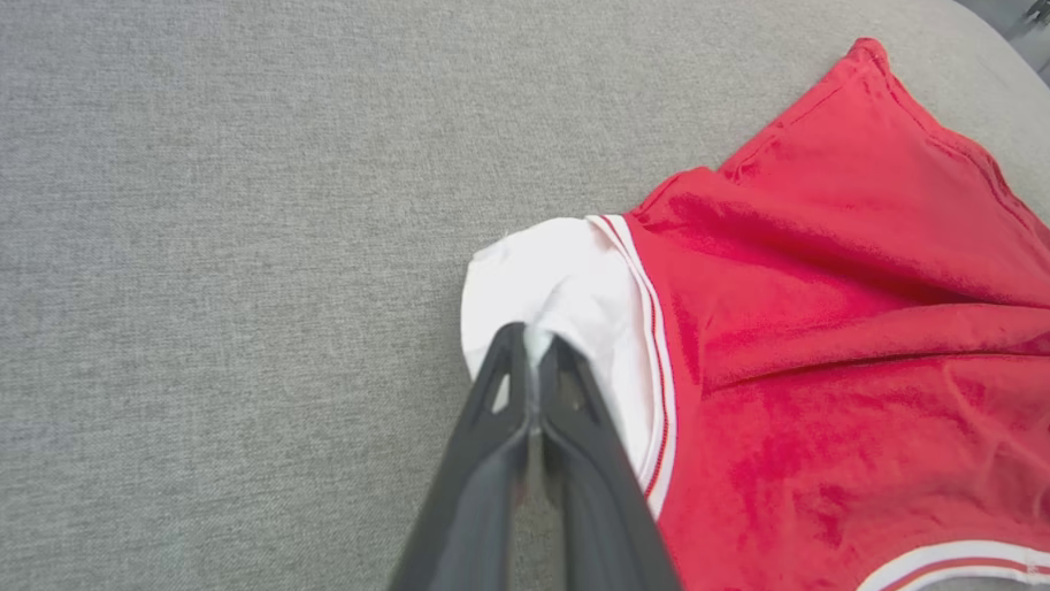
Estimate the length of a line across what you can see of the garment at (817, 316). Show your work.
Physical span ≈ 20.7 cm
Edges: (729, 159), (961, 575)
Span in pixels = √((961 - 729)² + (575 - 159)²) = 476 px
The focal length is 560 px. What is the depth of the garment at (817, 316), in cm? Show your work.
Depth = focal length · physical span / span in pixels = 560 · 20.7 / 476 = 24.4 cm
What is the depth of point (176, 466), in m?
0.162
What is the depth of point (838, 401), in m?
0.225
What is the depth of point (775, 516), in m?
0.204
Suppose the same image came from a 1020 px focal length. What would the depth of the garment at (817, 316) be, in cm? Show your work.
Depth = focal length · physical span / span in pixels = 1020 · 20.7 / 476 = 44.4 cm
